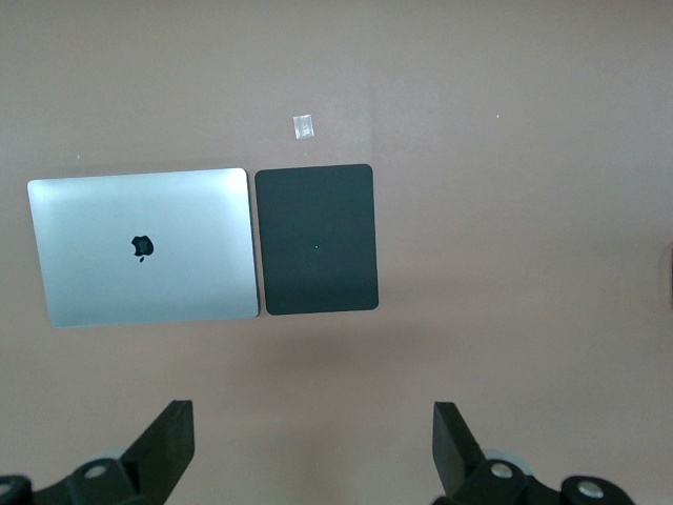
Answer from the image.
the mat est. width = 0.160 m
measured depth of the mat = 0.573 m
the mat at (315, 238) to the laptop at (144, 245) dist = 0.241 m
